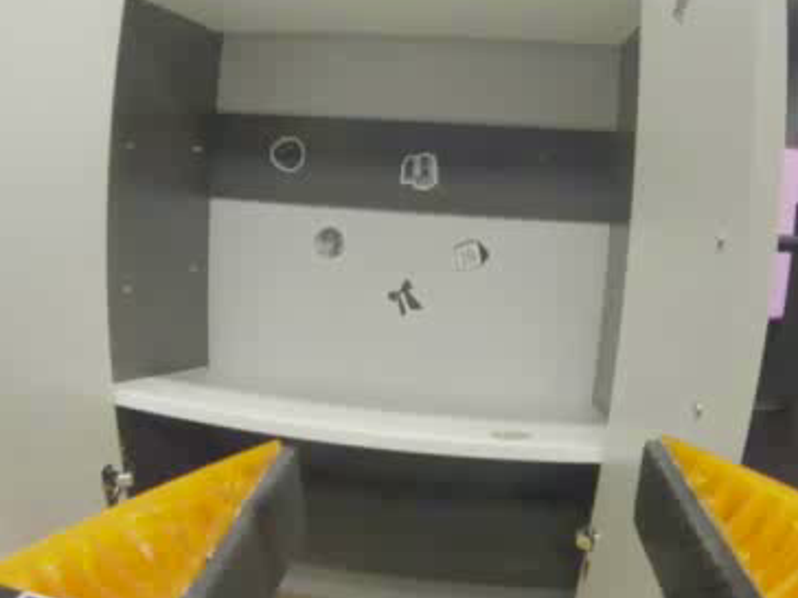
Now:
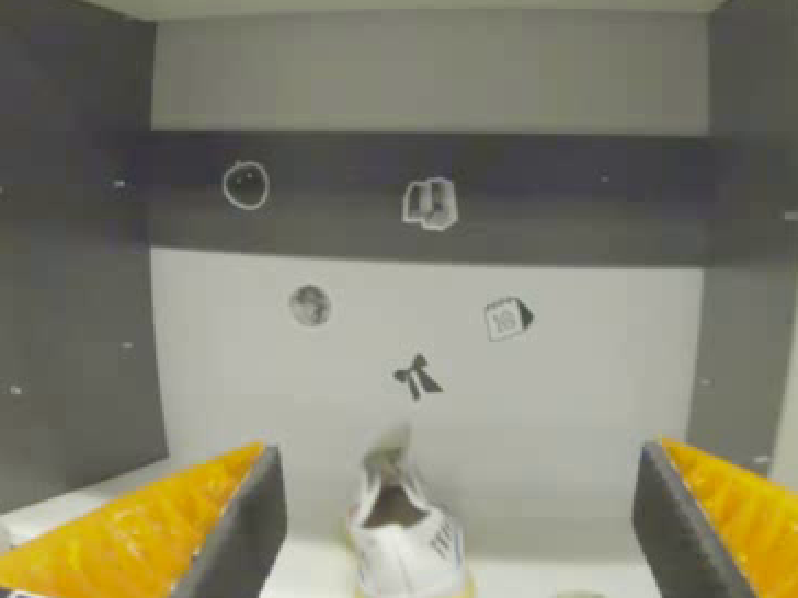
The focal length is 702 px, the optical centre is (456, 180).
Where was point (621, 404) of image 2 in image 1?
[549, 318]
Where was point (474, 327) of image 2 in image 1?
[447, 260]
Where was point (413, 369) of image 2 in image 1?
[402, 291]
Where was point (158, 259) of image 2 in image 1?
[217, 206]
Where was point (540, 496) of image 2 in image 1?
[489, 378]
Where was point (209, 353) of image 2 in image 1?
[251, 276]
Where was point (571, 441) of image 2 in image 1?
[512, 343]
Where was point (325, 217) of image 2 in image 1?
[343, 179]
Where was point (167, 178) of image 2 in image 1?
[231, 147]
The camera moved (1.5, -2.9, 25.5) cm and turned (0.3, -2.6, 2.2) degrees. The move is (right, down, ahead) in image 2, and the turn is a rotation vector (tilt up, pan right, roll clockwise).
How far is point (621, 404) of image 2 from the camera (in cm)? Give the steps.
In image 1: (549, 318)
Lens distortion: too large to triangulate
Depth by eye ≈ 55.9 cm
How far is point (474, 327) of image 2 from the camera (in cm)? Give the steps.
In image 1: (447, 260)
Lens distortion: too large to triangulate
Depth by eye ≈ 57.5 cm
